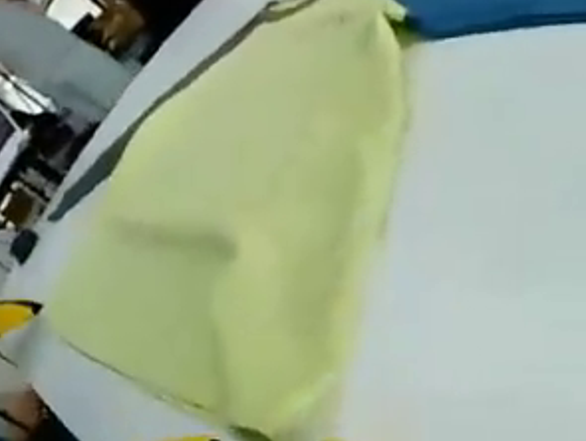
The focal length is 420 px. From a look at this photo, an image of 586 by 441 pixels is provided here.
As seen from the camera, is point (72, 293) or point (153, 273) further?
point (72, 293)

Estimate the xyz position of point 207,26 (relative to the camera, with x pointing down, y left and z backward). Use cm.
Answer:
(-36.9, 15.2, -72.5)

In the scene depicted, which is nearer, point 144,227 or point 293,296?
point 293,296

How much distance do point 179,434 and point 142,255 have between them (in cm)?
16.3

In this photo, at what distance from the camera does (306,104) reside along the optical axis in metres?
0.268

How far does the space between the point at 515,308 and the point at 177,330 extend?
166 millimetres

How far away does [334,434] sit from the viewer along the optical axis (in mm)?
126

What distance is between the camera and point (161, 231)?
0.294 metres

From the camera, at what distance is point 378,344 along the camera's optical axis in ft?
0.454

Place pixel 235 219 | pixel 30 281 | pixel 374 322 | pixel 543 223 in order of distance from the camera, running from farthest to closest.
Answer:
pixel 30 281, pixel 235 219, pixel 374 322, pixel 543 223

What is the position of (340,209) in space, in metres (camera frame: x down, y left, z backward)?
(-0.005, -0.021, -0.187)

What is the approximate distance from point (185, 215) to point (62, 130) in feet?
10.937

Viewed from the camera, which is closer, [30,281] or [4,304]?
[4,304]

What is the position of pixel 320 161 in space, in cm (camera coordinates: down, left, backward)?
(-3.1, -1.5, -22.0)

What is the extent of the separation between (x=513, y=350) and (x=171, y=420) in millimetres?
151

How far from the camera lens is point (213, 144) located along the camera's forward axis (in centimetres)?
32.5

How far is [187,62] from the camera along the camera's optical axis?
62.3cm

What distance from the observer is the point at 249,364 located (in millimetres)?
166

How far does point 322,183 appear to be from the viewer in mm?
208

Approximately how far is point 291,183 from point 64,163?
10.791ft

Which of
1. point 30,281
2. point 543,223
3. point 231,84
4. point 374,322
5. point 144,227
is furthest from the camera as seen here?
point 30,281

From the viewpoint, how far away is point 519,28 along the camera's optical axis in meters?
0.187

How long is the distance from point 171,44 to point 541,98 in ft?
2.999
